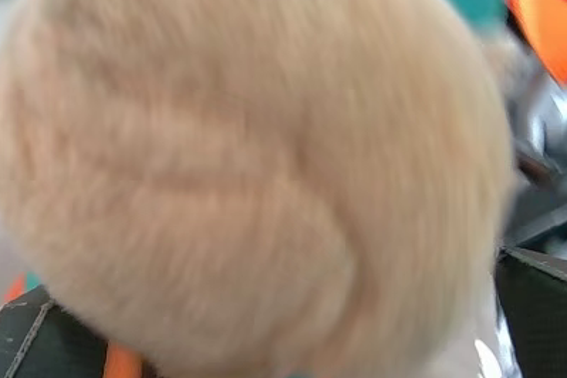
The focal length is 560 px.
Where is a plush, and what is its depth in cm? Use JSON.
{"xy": [230, 128], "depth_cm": 6.9}
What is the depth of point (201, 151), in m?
0.068
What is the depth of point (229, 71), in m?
0.068
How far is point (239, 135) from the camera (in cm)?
6.9
